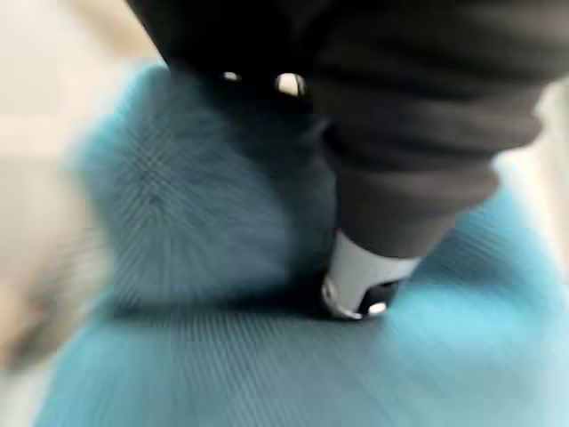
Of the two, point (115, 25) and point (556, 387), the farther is point (115, 25).
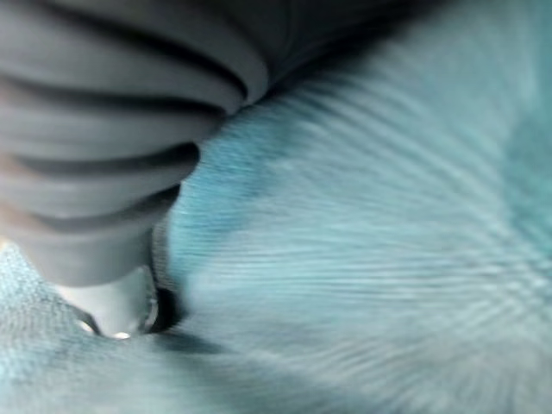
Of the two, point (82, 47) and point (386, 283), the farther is point (386, 283).
